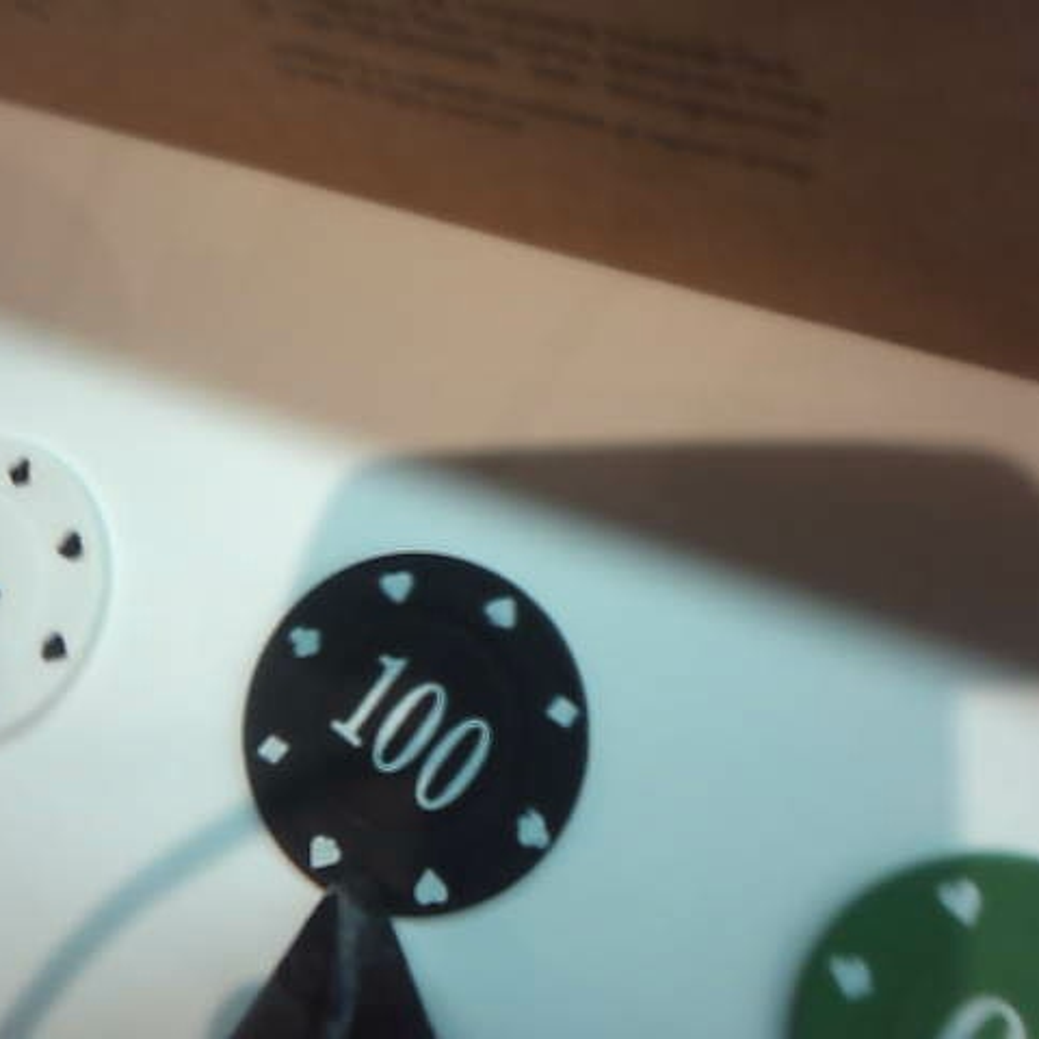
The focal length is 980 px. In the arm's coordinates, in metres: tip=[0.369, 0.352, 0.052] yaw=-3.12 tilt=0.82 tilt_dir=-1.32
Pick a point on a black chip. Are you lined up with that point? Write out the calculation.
Black chip: at (414, 734)
Where the gripper would land if lowered straight down: (387, 886)
Gap right in the picture ≈ 0.002 m
Gap up in the picture ≈ 0.016 m
Picture right, in the arm's axes = (cos(yaw), sin(yaw)) = (cos(-3.12), sin(-3.12)) = (-1.000, -0.022)
Picture up, in the arm's axes = (-sin(yaw), cos(yaw)) = (0.022, -1.000)
Move = gap right * picture right + gap up * picture up = 0.002 * (-1.000, -0.022) + 0.016 * (0.022, -1.000) = (-0.002, -0.016) m
New position = tip + move = (0.369, 0.352) + (-0.002, -0.016) = (0.367, 0.336) m
Length of the move = sqrt((-0.002)^2 + (-0.016)^2) = 0.016 m
Lined up (within 0.02 m)? 0.016 < 0.02, so yes
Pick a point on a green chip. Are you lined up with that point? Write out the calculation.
Green chip: at (972, 953)
Where the gripper would land if lowered straight down: (387, 886)
Gap right in the picture ≈ 0.057 m
Gap up in the picture ≈ -0.003 m
Picture right, in the arm's axes = (cos(yaw), sin(yaw)) = (cos(-3.12), sin(-3.12)) = (-1.000, -0.022)
Picture up, in the arm's axes = (-sin(yaw), cos(yaw)) = (0.022, -1.000)
Move = gap right * picture right + gap up * picture up = 0.057 * (-1.000, -0.022) + (-0.003) * (0.022, -1.000) = (-0.057, 0.002) m
New position = tip + move = (0.369, 0.352) + (-0.057, 0.002) = (0.312, 0.354) m
Length of the move = sqrt((-0.057)^2 + 0.002^2) = 0.057 m
Lined up (within 0.02 m)? 0.057 >= 0.02, so no
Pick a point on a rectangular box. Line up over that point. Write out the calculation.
Rectangular box: at (648, 152)
Where the gripper would land if lowered straight down: (387, 886)
Gap right in the picture ≈ 0.031 m
Gap up in the picture ≈ 0.070 m
Picture right, in the arm's axes = (cos(yaw), sin(yaw)) = (cos(-3.12), sin(-3.12)) = (-1.000, -0.022)
Picture up, in the arm's axes = (-sin(yaw), cos(yaw)) = (0.022, -1.000)
Move = gap right * picture right + gap up * picture up = 0.031 * (-1.000, -0.022) + 0.070 * (0.022, -1.000) = (-0.029, -0.071) m
New position = tip + move = (0.369, 0.352) + (-0.029, -0.071) = (0.340, 0.281) m
Length of the move = sqrt((-0.029)^2 + (-0.071)^2) = 0.077 m
Already lined up (within 0.02 m)? 0.077 >= 0.02, so no
